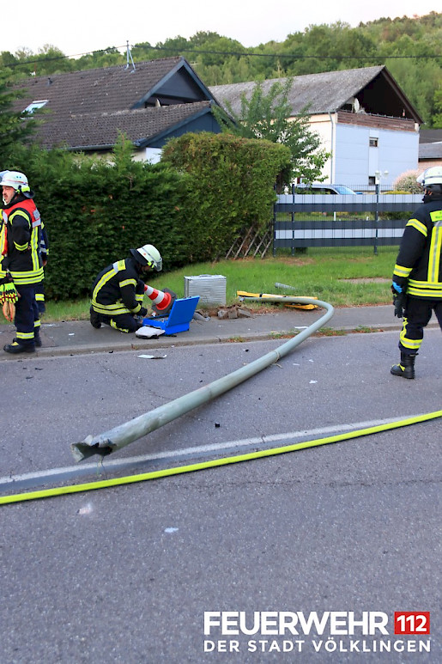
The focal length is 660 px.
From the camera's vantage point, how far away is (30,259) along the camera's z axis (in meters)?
7.66

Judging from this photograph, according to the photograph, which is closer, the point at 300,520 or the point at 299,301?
the point at 300,520

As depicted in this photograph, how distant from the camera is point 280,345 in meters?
8.13

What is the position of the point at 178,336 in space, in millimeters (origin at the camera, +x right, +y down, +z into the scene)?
(-547, 56, 8562)

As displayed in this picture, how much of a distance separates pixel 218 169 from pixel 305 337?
7.30 metres

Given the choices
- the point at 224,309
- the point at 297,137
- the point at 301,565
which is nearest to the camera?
the point at 301,565

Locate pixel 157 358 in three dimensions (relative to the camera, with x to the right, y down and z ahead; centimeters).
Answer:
(-73, 31, 757)

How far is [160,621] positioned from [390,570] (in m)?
1.14

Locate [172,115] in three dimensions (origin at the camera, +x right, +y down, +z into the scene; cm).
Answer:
(-183, -808, 2456)

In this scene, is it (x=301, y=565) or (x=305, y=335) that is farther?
(x=305, y=335)

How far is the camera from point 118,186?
41.1 feet

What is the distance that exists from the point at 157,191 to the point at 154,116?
13205 millimetres

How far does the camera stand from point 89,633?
2705 millimetres

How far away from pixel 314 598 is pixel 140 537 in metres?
1.00

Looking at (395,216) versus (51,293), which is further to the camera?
(395,216)

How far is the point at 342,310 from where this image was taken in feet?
34.1

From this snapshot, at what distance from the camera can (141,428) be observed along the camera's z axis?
173 inches

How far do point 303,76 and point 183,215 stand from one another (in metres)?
37.3

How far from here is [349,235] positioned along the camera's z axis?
631 inches

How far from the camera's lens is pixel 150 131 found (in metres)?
23.7

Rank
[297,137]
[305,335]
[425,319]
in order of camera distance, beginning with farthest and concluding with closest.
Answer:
[297,137], [305,335], [425,319]

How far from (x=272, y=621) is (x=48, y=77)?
108 ft

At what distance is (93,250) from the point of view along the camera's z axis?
12344mm
